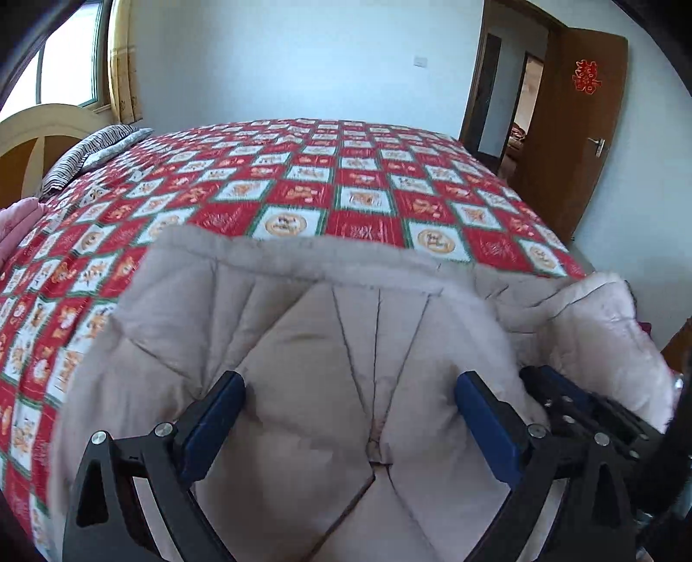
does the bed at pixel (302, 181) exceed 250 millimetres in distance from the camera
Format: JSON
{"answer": true}

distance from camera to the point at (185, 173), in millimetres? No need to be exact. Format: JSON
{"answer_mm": 449}

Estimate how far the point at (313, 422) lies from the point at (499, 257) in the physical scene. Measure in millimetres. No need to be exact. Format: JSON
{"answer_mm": 315}

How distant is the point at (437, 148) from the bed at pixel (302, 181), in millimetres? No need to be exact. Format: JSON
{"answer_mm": 524}

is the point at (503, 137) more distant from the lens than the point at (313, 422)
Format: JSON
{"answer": true}

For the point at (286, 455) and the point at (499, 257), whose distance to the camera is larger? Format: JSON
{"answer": "point at (499, 257)"}

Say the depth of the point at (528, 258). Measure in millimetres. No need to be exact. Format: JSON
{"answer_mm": 325}

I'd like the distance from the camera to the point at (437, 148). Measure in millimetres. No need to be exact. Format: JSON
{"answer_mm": 693}

